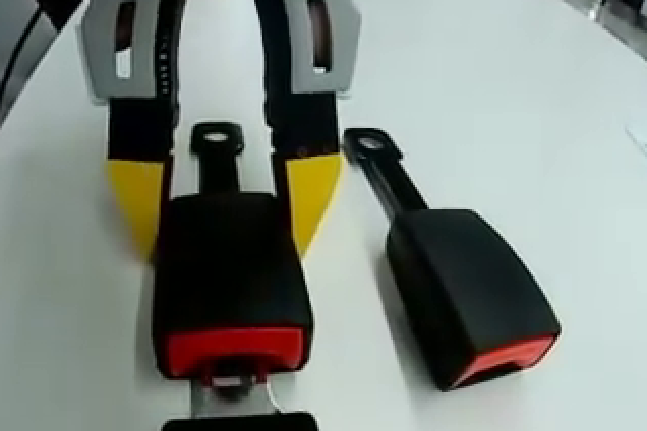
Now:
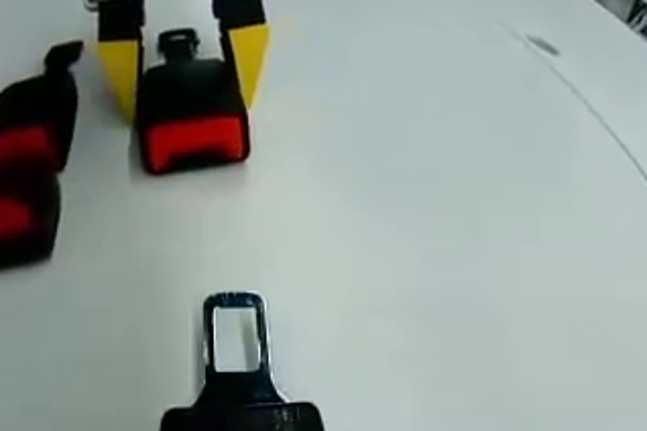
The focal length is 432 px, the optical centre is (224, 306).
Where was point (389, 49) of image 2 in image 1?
[570, 183]
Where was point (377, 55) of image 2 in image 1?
[565, 193]
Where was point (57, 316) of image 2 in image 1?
out of view
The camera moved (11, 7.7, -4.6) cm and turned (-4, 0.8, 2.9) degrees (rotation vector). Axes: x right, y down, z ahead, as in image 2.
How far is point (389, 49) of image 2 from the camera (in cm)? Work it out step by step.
Match in image 1: (570, 183)
Lens distortion: too large to triangulate
Depth ~ 26.0 cm
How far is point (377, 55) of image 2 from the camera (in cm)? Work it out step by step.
Match in image 1: (565, 193)
Lens distortion: too large to triangulate
Depth ~ 25.5 cm
